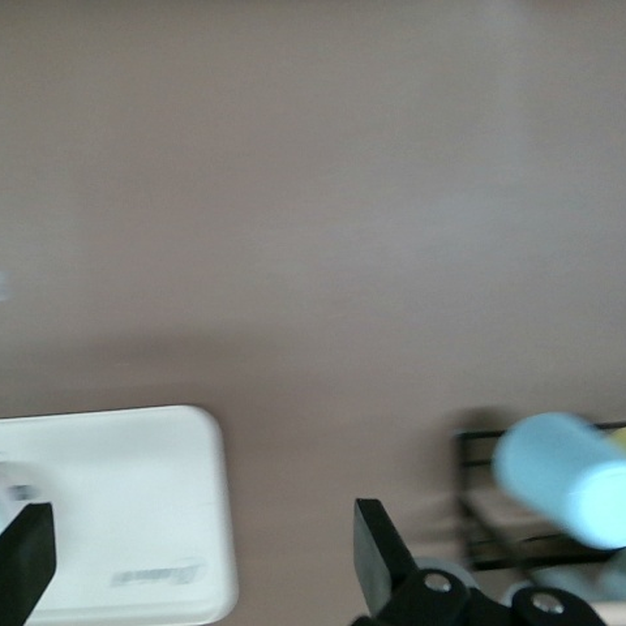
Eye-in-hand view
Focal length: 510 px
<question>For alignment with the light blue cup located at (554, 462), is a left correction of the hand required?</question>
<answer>no</answer>
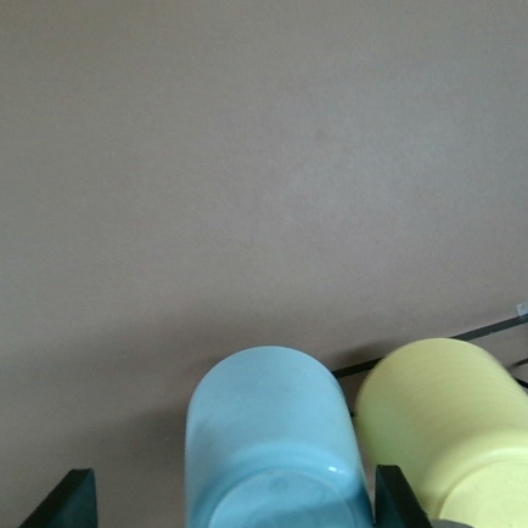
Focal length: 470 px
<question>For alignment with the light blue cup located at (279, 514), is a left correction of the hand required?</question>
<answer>no</answer>
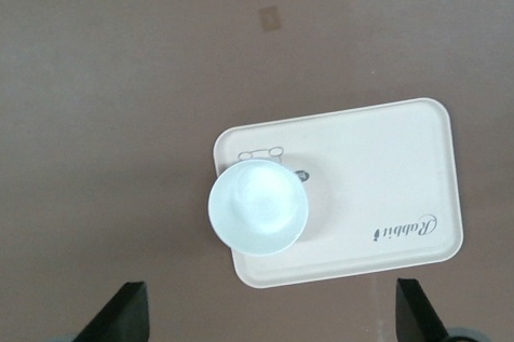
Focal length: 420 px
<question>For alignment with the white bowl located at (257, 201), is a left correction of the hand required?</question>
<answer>yes</answer>
